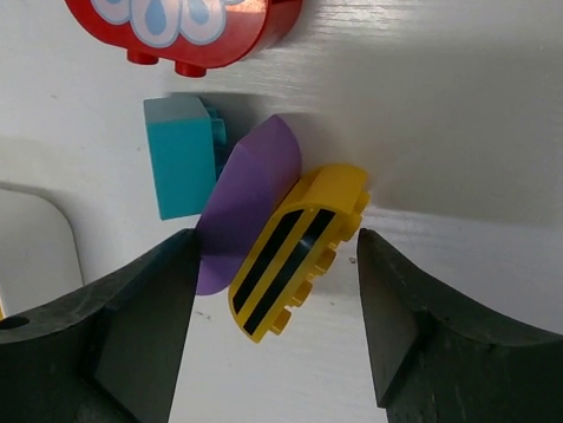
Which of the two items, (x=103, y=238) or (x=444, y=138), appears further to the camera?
(x=103, y=238)

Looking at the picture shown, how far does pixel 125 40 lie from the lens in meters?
0.127

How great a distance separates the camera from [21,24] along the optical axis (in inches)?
6.72

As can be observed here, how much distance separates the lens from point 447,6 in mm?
126

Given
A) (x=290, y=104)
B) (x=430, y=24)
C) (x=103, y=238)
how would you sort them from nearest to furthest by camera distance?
(x=430, y=24)
(x=290, y=104)
(x=103, y=238)

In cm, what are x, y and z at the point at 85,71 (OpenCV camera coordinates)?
(-7.4, -5.3, 17.2)

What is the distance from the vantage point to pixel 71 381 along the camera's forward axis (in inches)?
2.70

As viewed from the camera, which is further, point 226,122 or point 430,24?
point 226,122

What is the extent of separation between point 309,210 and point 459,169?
52mm

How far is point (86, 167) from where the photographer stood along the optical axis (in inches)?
7.59

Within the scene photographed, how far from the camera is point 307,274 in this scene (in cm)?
14.6

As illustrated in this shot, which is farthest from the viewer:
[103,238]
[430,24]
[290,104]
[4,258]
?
[103,238]

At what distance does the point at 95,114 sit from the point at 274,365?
0.131m

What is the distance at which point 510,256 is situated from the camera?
0.155 m

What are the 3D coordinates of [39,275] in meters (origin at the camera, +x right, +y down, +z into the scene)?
(-0.100, 0.026, 0.194)

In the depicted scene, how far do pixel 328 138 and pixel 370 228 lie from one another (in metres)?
0.036

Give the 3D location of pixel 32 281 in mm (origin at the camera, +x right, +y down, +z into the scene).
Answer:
(-101, 28, 191)

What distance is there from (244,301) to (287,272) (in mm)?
21

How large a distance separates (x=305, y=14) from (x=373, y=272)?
0.264 ft

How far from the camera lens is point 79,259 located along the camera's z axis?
219 mm

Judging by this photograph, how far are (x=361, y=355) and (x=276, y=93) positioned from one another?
0.367 ft

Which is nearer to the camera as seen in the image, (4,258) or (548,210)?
(548,210)

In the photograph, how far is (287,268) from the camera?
0.147 metres
